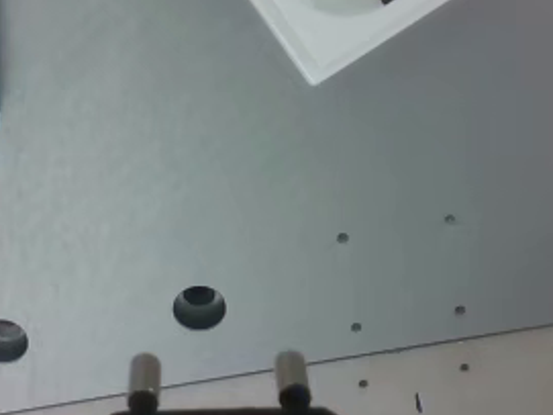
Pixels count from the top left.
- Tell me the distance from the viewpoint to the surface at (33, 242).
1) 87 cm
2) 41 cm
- 2)
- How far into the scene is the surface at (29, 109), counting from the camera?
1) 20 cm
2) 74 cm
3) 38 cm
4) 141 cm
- 3)
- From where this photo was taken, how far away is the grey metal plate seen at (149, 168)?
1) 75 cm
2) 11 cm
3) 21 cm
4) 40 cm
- 4)
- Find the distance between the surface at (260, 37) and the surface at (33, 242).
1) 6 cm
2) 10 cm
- 2)
